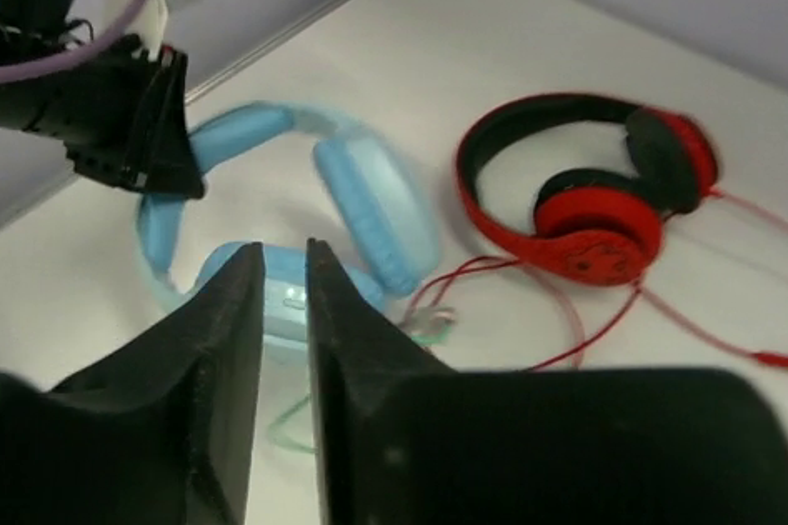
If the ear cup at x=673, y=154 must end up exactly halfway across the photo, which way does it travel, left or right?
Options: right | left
left
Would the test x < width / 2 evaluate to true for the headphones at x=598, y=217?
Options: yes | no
no
